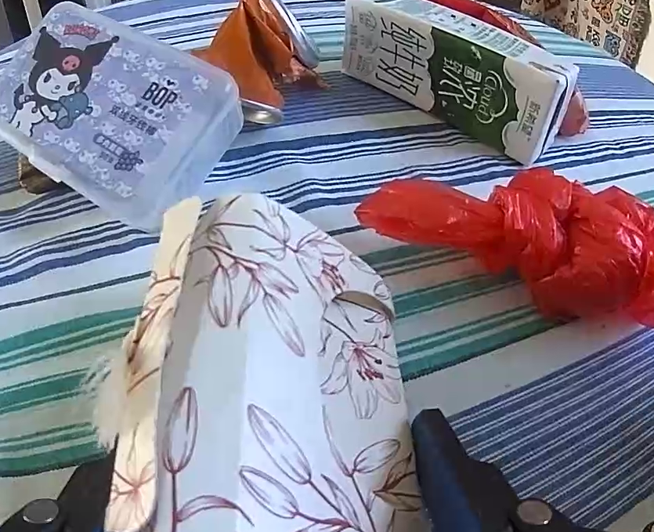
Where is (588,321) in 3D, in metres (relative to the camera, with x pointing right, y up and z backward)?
(0.093, -0.019, -0.151)

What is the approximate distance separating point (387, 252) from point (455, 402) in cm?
5.9

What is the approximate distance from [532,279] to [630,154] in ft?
0.538

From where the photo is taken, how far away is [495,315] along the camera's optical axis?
5.97 inches

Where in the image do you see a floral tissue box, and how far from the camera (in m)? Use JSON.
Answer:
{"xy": [269, 398], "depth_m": 0.087}

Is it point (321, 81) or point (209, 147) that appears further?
point (321, 81)

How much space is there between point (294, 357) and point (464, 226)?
76 millimetres

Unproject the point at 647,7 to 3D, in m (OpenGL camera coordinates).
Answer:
(0.671, 0.532, -0.721)

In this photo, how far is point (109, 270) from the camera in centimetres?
15.4

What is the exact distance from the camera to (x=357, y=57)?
249 mm

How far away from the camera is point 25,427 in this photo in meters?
0.113

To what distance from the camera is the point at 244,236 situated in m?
0.106

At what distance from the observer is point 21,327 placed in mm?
135

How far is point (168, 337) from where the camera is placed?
0.290 feet

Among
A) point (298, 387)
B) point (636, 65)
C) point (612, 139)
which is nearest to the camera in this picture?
point (298, 387)

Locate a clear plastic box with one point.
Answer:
(113, 116)

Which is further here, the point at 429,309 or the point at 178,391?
the point at 429,309

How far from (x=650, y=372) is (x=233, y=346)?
14.3 centimetres

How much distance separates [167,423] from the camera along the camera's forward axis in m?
0.078
